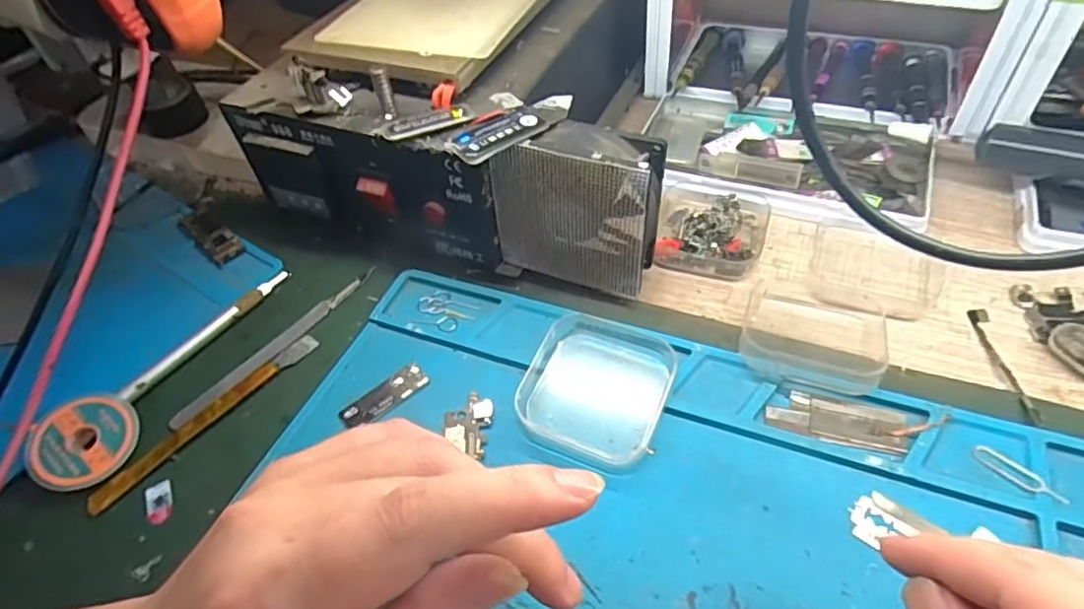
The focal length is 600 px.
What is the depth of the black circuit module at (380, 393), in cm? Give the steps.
Opposite edges: (344, 426), (423, 371)
Real size parallel to the image plane ~ 4.7 cm
Apparent size = sqrt((423 - 344)**2 + (426 - 371)**2) = 96 px
Depth = focal length * real size / apparent size = 600 * 4.7 / 96 = 29.4 cm
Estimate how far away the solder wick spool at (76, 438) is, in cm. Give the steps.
Opposite edges: (27, 443), (137, 443)
Real size parallel to the image plane ~ 5.1 cm
Apparent size = 137 - 27 = 110 px
Depth = focal length * real size / apparent size = 600 * 5.1 / 110 = 27.8 cm
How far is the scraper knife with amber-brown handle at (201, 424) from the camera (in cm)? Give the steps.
Opposite edges: (87, 511), (312, 338)
Real size parallel to the image plane ~ 14.0 cm
Apparent size = sqrt((312 - 87)**2 + (511 - 338)**2) = 284 px
Depth = focal length * real size / apparent size = 600 * 14.0 / 284 = 29.6 cm
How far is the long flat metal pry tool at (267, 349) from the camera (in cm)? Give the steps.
Opposite edges: (169, 429), (372, 271)
Real size parallel to the image plane ~ 13.8 cm
Apparent size = sqrt((372 - 169)**2 + (429 - 271)**2) = 257 px
Depth = focal length * real size / apparent size = 600 * 13.8 / 257 = 32.2 cm
